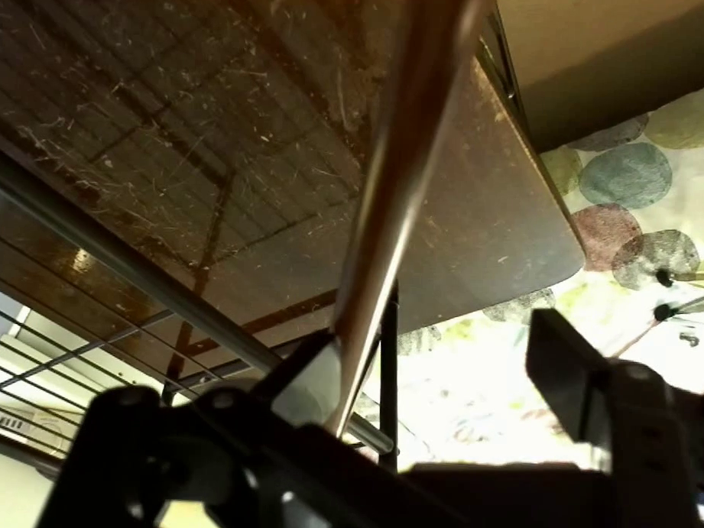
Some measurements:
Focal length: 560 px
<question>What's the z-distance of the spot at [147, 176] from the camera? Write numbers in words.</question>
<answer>forty-two centimetres</answer>
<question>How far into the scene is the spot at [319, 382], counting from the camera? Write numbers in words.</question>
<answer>twelve centimetres</answer>
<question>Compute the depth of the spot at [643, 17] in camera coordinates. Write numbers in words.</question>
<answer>one hundred thirteen centimetres</answer>
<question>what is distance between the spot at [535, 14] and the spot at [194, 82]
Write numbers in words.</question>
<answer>ninety-eight centimetres</answer>
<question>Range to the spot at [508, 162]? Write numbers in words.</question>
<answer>forty centimetres</answer>
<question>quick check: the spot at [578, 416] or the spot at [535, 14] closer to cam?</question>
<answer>the spot at [578, 416]</answer>
